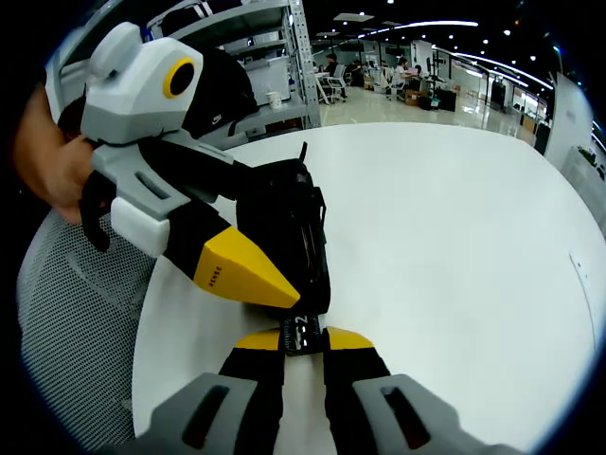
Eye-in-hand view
**Question:** The spot at pixel [272, 282] closer than the spot at pixel [330, 164]? (yes/no)
**Answer:** Yes.

**Question:** The spot at pixel [190, 354] closer than the spot at pixel [418, 258]? (yes/no)
**Answer:** Yes.

**Question:** The spot at pixel [384, 287] closer than the spot at pixel [451, 140]? (yes/no)
**Answer:** Yes.

**Question:** How far does the spot at pixel [187, 307] lie from the point of view of this shot?
**Answer:** 150mm.

